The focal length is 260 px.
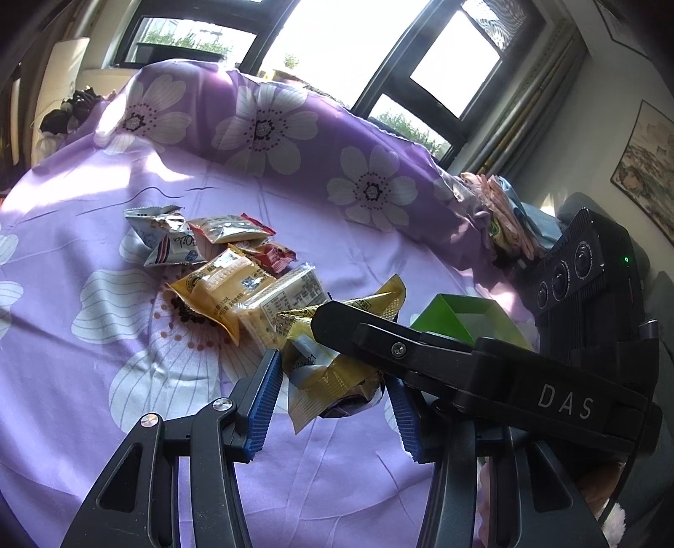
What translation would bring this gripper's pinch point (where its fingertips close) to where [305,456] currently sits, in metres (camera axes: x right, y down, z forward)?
(-0.020, 0.084, 0.025)

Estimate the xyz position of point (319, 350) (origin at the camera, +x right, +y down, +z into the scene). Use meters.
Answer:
(-0.007, 0.027, 0.109)

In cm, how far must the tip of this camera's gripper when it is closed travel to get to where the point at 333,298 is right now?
17.6

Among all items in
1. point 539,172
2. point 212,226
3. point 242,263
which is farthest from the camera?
point 539,172

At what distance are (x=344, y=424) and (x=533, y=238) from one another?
92.6cm

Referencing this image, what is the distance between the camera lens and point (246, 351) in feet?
0.65

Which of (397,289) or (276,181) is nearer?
(397,289)

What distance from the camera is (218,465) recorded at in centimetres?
5.0

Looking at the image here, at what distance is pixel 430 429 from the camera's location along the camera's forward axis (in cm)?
6.8

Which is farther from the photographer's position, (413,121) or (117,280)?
(413,121)

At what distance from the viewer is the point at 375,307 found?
0.402ft

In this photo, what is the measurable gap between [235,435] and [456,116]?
1.66 meters

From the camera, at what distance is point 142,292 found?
17.8 cm

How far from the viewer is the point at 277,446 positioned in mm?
153

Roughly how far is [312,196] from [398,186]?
0.793 feet

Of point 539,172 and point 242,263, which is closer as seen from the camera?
point 242,263

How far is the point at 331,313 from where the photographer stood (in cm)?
9.6

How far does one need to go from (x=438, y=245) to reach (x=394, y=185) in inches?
7.63

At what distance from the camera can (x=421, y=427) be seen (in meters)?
0.07

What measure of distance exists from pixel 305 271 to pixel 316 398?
16.5 centimetres

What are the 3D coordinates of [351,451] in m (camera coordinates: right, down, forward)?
(0.013, 0.127, 0.173)

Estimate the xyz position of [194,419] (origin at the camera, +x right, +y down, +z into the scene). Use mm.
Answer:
(-44, 41, 66)

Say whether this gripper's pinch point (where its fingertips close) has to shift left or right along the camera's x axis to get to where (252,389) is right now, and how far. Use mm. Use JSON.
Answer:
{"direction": "left", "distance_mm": 29}

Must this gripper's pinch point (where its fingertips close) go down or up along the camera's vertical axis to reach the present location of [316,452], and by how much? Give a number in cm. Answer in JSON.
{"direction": "down", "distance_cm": 8.5}

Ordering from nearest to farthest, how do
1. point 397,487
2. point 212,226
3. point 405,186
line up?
point 397,487 < point 212,226 < point 405,186

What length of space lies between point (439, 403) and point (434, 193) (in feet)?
2.23

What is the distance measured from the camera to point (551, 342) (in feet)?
0.34
